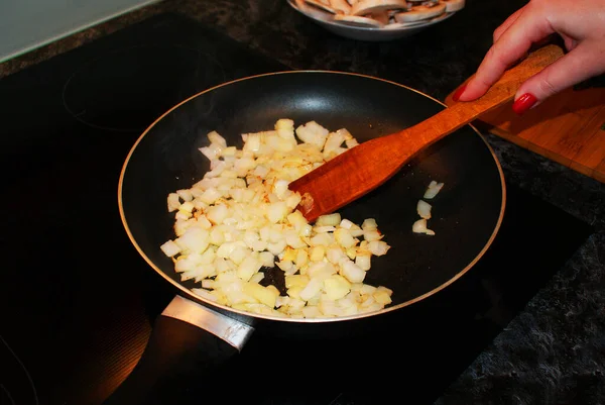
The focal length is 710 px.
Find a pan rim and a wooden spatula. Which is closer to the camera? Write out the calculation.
Pan rim: pixel (284, 318), depth: about 45.8 cm
Wooden spatula: pixel (404, 143), depth: about 56.8 cm
Comparison: 45.8 < 56.8
Closer: pan rim
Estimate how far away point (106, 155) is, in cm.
64.0
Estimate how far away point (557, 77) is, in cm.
52.5
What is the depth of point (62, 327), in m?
0.517
